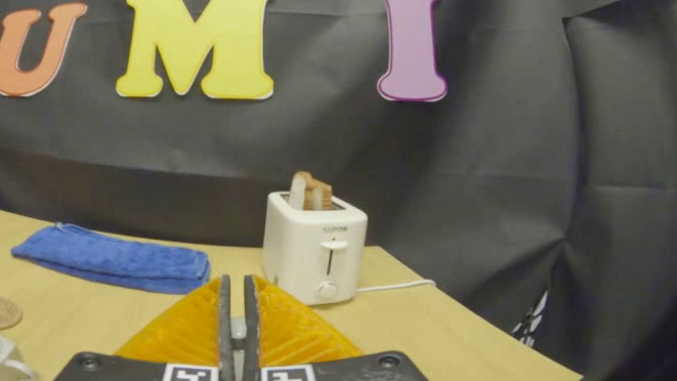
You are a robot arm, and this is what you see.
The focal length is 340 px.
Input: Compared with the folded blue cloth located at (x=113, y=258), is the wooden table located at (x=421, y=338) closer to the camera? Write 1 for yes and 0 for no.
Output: 1
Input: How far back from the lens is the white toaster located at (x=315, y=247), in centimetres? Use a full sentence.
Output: Measured from the camera, the white toaster located at (x=315, y=247) is 43.5 cm away.
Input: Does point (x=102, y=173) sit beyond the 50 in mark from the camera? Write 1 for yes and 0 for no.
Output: 0
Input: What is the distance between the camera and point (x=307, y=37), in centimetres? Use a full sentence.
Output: Seen from the camera, point (x=307, y=37) lies at a depth of 58.3 cm.
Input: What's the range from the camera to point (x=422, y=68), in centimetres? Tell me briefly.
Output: Point (x=422, y=68) lies at roughly 58.9 cm from the camera.
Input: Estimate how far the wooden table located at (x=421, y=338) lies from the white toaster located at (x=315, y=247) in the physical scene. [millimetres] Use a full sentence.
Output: From the white toaster located at (x=315, y=247) to the wooden table located at (x=421, y=338) it is 208 mm.
